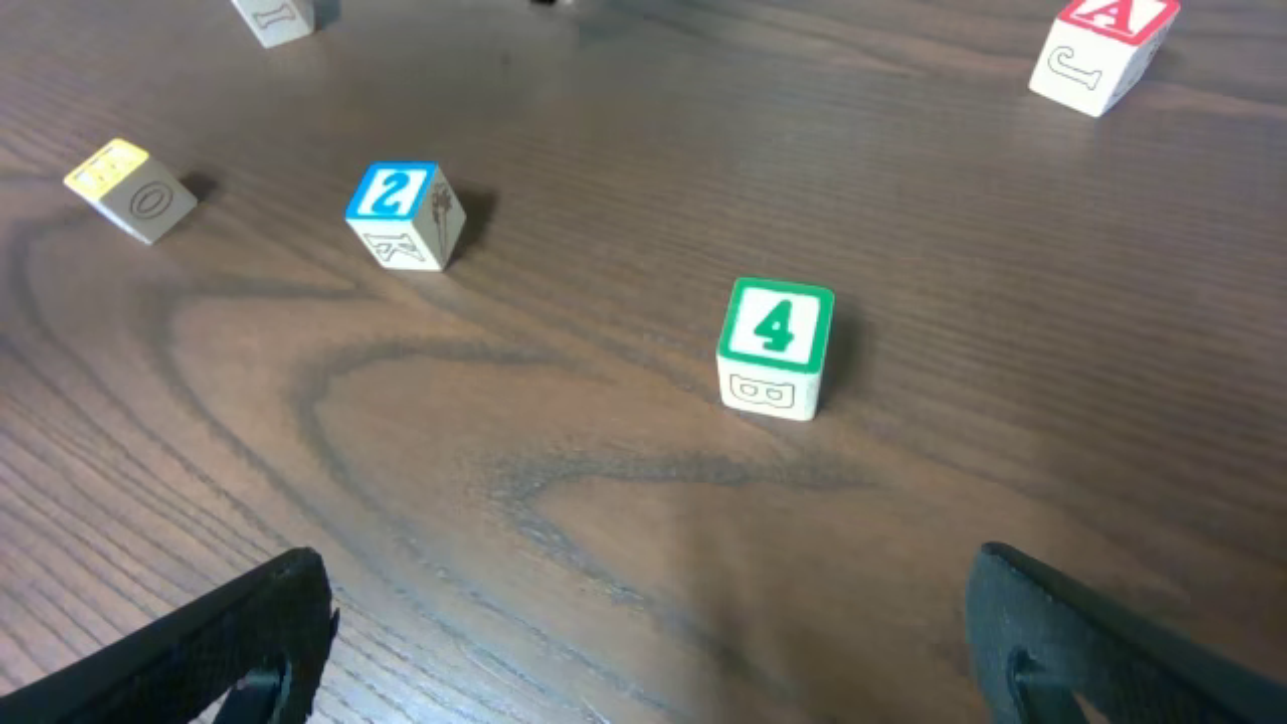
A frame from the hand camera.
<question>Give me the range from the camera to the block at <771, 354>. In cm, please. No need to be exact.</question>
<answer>Approximately 18 cm</answer>
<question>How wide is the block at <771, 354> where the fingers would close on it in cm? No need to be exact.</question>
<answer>Approximately 3 cm</answer>
